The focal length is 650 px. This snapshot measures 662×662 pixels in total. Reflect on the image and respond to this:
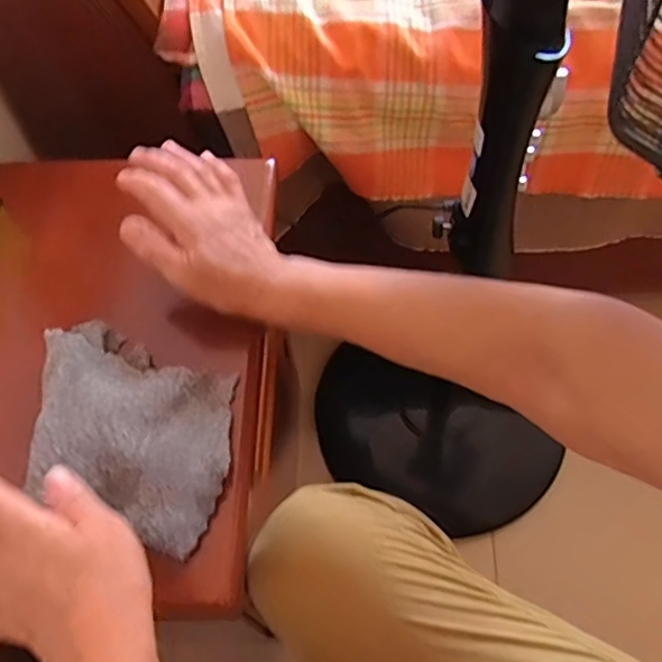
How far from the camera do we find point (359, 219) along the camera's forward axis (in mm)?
834

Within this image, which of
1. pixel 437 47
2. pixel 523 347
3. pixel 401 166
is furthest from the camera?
pixel 401 166

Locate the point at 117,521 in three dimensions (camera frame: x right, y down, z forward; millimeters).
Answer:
(-120, 106, 368)

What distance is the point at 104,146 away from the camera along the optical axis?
3.214ft

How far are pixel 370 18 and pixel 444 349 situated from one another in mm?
421

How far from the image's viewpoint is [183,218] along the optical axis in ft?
1.538

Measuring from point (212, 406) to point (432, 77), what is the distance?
416 millimetres

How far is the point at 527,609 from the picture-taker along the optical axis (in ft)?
1.673

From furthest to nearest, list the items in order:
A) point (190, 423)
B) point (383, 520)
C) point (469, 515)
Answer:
point (469, 515), point (383, 520), point (190, 423)

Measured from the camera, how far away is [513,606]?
19.82 inches

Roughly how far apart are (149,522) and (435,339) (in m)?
0.219

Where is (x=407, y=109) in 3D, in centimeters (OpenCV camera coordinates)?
(8.2, -23.7, 68.0)

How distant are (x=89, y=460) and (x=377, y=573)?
0.219 metres

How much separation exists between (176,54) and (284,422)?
52.0 cm

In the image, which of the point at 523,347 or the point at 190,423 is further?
the point at 190,423

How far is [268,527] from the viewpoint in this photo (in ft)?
1.652

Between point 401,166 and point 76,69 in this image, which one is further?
point 76,69

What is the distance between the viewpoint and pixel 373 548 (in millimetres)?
491

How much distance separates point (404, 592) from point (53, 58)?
0.839 meters

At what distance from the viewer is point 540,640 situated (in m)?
0.484

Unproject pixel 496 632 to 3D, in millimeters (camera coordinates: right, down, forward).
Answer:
(119, 215, 476)

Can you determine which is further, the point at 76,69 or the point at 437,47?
the point at 76,69

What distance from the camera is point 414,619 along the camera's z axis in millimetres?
469
